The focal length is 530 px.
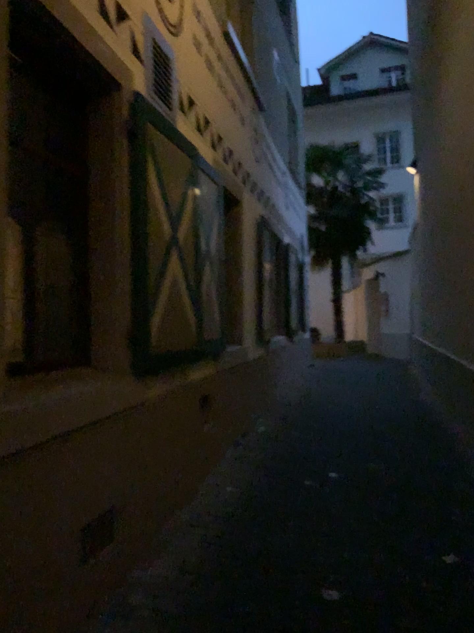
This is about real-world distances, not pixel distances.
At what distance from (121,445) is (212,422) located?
181 centimetres

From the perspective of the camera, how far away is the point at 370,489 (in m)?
3.78

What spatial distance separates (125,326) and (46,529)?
1.08 meters

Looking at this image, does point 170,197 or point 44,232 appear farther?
point 170,197

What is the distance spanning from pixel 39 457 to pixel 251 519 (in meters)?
1.71

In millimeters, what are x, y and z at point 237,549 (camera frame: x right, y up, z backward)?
(6, -1302, -2881)

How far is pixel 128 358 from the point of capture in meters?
2.79

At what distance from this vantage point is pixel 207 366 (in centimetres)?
422

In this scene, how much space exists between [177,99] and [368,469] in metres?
3.16

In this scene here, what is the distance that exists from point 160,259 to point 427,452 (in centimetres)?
296

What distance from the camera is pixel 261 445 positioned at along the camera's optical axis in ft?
16.0

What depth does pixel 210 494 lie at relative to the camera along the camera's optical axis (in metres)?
3.66

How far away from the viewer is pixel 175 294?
10.8 feet

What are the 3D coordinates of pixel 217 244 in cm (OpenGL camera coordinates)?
(-15, 53, -437)

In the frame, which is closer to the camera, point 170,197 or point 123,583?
point 123,583

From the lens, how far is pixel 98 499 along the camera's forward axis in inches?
95.3

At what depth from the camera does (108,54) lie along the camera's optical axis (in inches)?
103

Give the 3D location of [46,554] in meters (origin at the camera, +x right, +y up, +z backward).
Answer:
(-0.71, -0.92, -2.00)

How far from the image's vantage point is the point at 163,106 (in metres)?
3.22

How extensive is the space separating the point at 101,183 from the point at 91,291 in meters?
0.57
